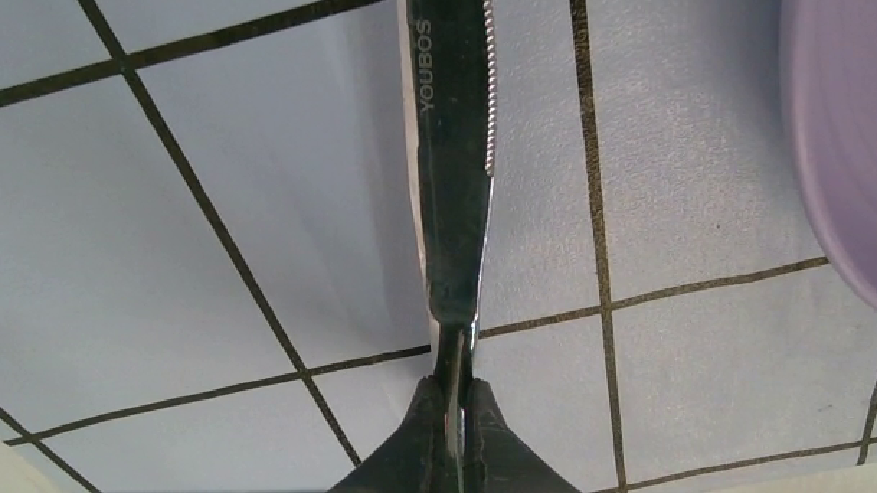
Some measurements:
Compared with the jaws, the plate @ (863, 136) is off to the right.
The Euclidean distance from the gripper fingertips to the cloth @ (216, 264) is 6.7 cm.
Right now, the serrated blade @ (454, 193) is 6.2 cm from the gripper tips.
The remaining forward travel before the fingers are even with the plate @ (863, 136) is 1.7 cm.
